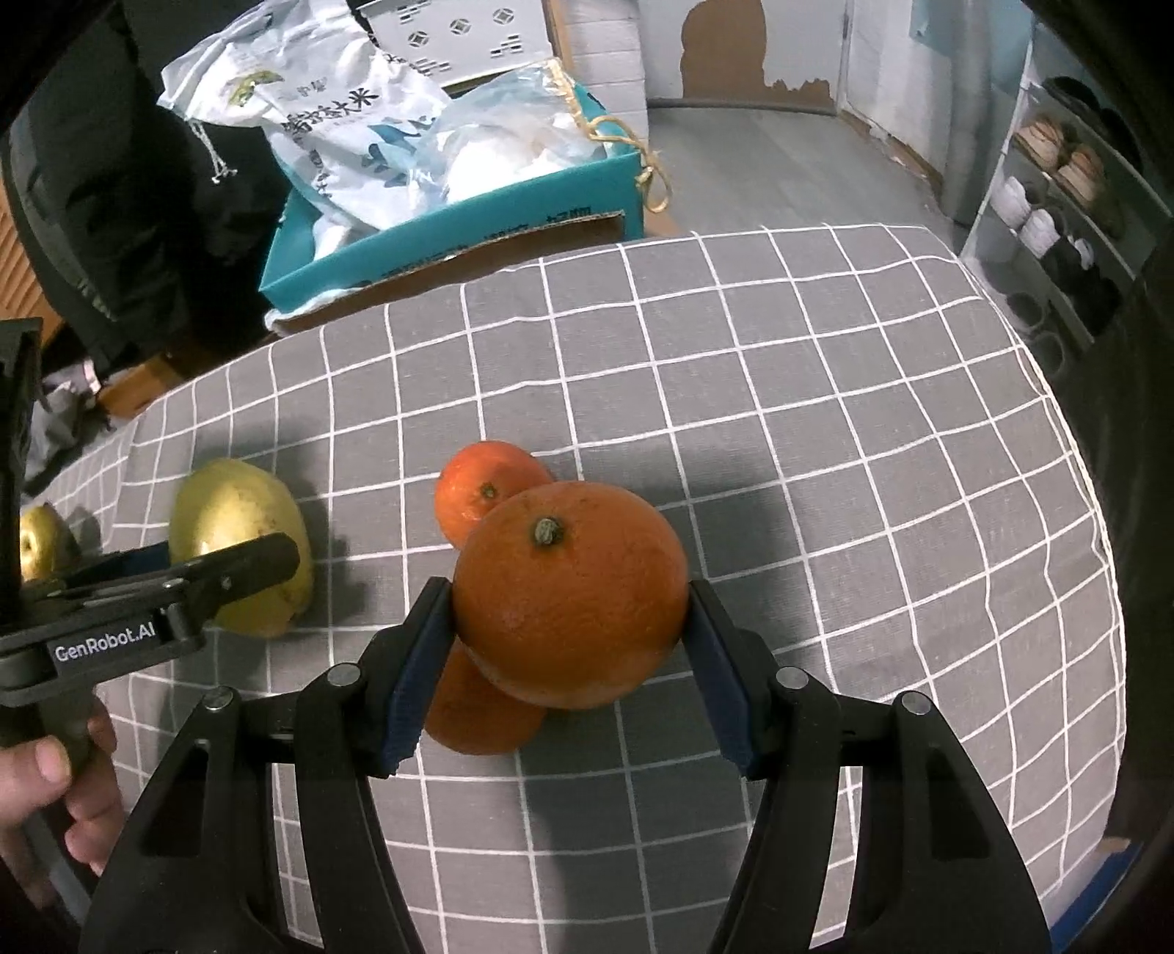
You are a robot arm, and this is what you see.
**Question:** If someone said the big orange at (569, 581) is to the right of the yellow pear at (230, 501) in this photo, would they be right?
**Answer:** yes

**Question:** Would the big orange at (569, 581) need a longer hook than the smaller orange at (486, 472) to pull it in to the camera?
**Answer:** no

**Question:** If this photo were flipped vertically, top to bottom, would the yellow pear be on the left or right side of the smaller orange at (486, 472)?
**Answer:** left

